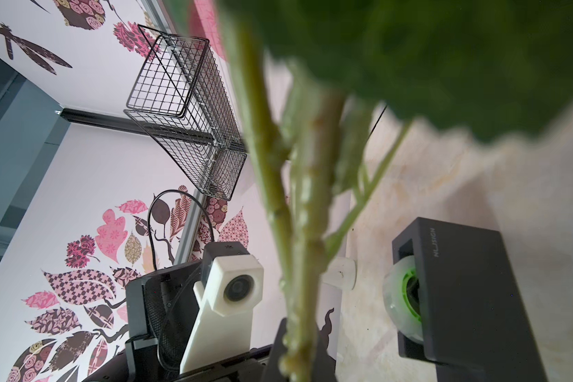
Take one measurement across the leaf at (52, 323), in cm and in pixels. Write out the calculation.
True size ≈ 6.4 cm
Endpoints: (47, 310), (57, 334)
Size in pixels = √((57 − 47)² + (334 − 310)²) = 26 px
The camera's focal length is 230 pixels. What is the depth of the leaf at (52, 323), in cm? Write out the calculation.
Distance = focal length × true size / size in pixels = 230 × 6.4 / 26 = 56.6 cm
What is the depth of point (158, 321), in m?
0.211
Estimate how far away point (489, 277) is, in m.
0.145
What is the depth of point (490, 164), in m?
0.183
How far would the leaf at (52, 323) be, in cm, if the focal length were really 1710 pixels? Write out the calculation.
Distance = focal length × true size / size in pixels = 1710 × 6.4 / 26 = 420.9 cm
